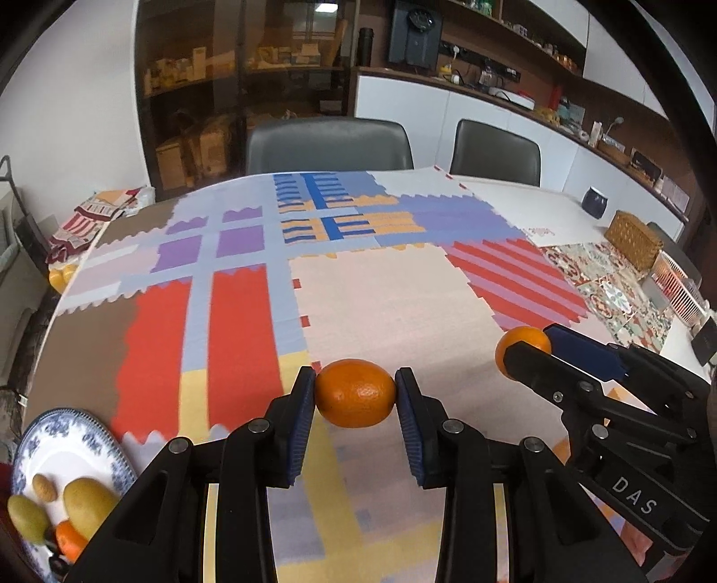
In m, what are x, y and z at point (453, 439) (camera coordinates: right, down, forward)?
(0.029, 0.040, 0.072)

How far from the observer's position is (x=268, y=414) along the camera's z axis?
0.282 ft

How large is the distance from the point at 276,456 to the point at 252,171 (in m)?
0.541

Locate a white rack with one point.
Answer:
(676, 287)

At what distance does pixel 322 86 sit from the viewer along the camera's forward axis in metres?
0.879

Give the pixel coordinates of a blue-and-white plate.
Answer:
(90, 431)

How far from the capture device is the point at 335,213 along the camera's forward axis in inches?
15.04

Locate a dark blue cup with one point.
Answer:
(595, 202)

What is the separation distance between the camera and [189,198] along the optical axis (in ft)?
1.343

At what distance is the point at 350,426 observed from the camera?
4.39 inches

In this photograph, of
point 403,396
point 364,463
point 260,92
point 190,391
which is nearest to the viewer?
point 403,396

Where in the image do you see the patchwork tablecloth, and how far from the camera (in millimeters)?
(368,305), 260 millimeters

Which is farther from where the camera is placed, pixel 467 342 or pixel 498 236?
pixel 498 236

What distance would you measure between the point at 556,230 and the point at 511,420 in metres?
0.481

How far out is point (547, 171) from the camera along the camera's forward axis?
1.239m

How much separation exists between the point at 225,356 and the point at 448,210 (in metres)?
0.402

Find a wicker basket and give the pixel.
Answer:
(632, 238)

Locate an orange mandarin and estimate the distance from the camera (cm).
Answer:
(355, 393), 10.7 cm

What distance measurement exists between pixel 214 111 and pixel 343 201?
923 millimetres

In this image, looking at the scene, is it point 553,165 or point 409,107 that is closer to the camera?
point 409,107

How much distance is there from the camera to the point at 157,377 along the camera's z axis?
7.20 inches

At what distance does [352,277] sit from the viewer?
28.6 centimetres

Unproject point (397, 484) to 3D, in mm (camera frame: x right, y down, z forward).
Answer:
(27, 117, 151)
